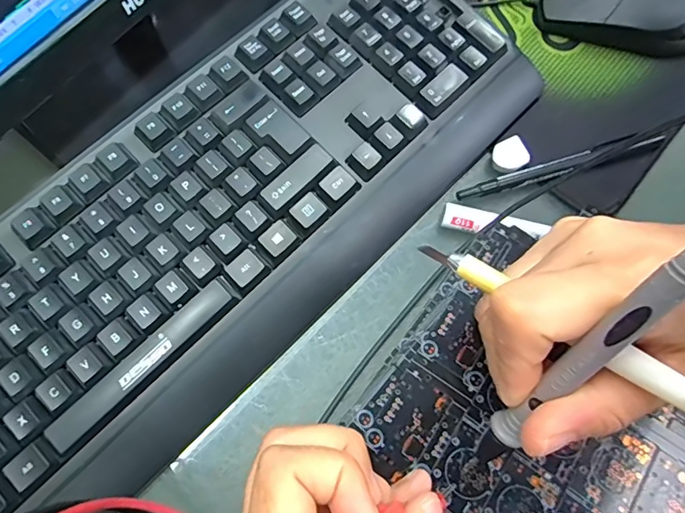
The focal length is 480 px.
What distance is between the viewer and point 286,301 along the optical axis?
0.269 metres

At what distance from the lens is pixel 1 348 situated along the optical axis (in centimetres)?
23.4

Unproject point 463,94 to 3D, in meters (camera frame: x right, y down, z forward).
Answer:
(0.076, -0.104, 0.305)

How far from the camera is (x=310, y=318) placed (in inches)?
10.77

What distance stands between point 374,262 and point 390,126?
0.083 meters

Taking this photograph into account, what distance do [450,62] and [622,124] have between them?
4.94 inches

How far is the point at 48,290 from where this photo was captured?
243 mm

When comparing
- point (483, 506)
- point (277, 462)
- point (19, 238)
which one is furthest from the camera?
point (19, 238)

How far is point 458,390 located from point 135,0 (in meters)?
0.269

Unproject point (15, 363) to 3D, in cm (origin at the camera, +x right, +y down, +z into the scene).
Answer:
(-16.7, 5.4, 23.4)

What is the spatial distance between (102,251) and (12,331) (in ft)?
0.195

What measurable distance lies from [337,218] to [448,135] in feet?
0.297

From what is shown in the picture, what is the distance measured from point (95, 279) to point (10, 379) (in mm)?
63

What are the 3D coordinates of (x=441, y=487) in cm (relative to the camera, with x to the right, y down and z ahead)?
(4.1, 9.7, 21.0)

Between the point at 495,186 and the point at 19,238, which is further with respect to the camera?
the point at 495,186

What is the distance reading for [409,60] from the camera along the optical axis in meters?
0.300

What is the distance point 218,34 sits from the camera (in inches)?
13.63

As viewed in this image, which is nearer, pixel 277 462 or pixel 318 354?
pixel 277 462

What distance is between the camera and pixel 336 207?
27.5 cm

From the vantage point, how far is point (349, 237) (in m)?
0.281

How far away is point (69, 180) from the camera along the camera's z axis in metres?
0.255

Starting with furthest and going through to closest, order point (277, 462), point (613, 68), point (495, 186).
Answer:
point (613, 68) > point (495, 186) > point (277, 462)

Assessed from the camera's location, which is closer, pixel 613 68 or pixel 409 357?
pixel 409 357
